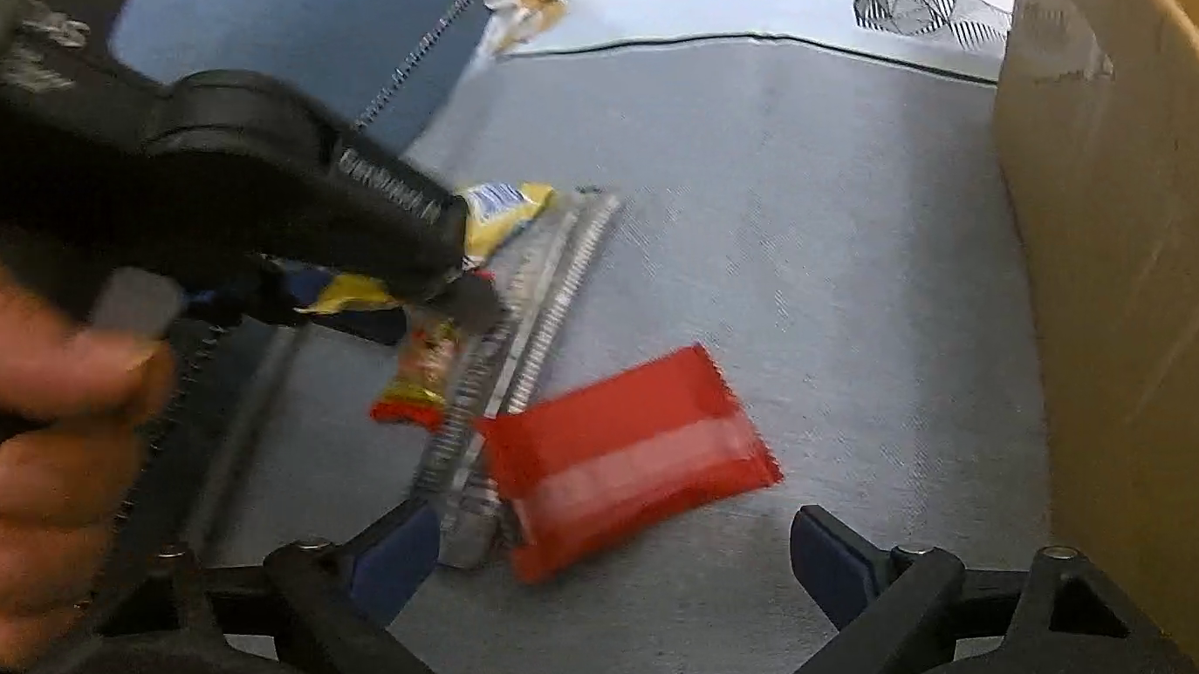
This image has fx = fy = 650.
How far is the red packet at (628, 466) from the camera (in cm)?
15.8
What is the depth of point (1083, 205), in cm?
14.9
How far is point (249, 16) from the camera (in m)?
0.226
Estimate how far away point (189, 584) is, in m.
0.074
